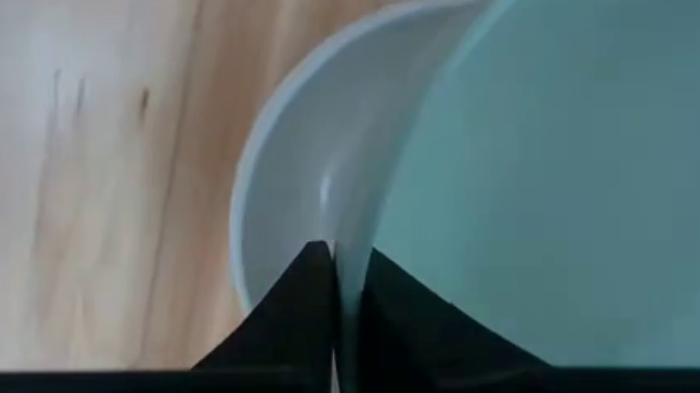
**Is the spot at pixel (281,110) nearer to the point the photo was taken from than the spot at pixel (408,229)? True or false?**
false

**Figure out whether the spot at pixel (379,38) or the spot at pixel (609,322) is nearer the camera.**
It's the spot at pixel (609,322).

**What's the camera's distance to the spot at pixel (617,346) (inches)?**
5.7in, roughly.

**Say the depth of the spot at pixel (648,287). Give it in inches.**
Depth: 5.6in.

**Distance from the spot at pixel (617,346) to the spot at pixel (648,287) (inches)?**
Approximately 0.7in.

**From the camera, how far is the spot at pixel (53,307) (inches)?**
Looks like 9.0in.

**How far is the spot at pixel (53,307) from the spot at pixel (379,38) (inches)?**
About 7.6in, straight-line.

